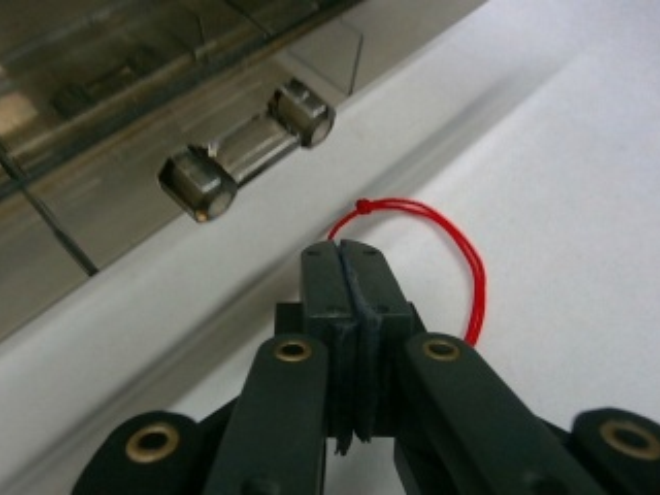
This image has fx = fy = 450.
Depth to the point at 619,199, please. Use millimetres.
146
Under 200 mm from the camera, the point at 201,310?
Yes
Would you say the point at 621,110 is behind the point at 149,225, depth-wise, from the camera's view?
Yes
